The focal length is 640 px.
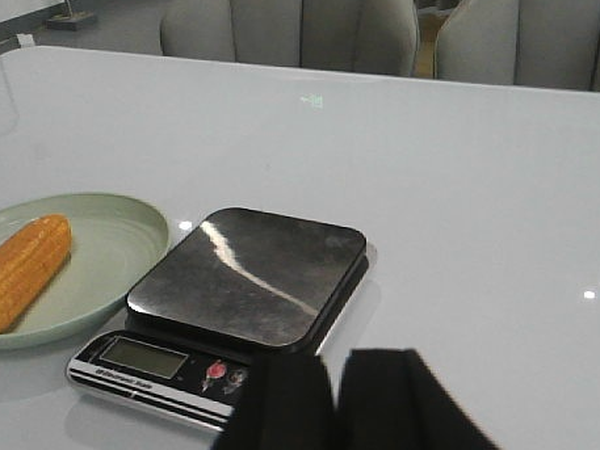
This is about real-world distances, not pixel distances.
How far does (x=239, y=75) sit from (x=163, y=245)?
0.492 meters

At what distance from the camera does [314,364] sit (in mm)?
106

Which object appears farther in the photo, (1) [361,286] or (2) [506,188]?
(2) [506,188]

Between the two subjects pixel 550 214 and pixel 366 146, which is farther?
pixel 366 146

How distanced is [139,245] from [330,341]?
19.9cm

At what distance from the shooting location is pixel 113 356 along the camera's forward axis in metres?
0.416

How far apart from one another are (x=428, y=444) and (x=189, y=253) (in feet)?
1.351

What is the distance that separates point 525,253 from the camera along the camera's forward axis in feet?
1.727

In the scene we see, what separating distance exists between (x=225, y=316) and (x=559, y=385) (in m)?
0.216

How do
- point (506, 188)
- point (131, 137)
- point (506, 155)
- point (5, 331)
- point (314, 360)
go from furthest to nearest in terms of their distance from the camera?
point (131, 137)
point (506, 155)
point (506, 188)
point (5, 331)
point (314, 360)

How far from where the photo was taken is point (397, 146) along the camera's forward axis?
718 mm

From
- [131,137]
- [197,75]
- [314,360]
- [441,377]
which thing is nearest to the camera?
[314,360]

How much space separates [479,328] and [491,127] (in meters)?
0.361

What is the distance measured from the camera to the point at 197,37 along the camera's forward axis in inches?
48.87

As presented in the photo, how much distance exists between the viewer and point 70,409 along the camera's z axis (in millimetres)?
413

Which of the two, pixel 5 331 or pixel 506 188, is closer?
pixel 5 331

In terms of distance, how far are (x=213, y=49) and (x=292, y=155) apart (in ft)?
2.059

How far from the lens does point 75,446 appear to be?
389 millimetres

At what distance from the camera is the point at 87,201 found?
59.5cm

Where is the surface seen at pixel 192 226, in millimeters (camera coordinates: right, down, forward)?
(-98, 1, 592)

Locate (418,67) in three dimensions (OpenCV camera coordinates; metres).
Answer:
(0.210, -0.279, 1.142)

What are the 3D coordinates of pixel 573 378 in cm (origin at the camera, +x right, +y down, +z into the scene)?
(17.4, 9.8, 40.9)

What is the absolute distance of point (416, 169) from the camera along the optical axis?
66.6 centimetres
